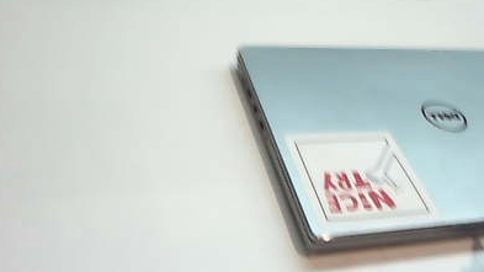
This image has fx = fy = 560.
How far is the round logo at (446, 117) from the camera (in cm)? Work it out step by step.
True size ≈ 4.1 cm
Opposite edges: (421, 109), (467, 124)
Apparent size = √((467 - 421)² + (124 - 109)²) = 48 px
Depth = focal length × true size / apparent size = 560 × 4.1 / 48 = 47.8 cm
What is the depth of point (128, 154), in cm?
40.0
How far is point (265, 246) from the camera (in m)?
0.356
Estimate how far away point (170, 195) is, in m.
0.376
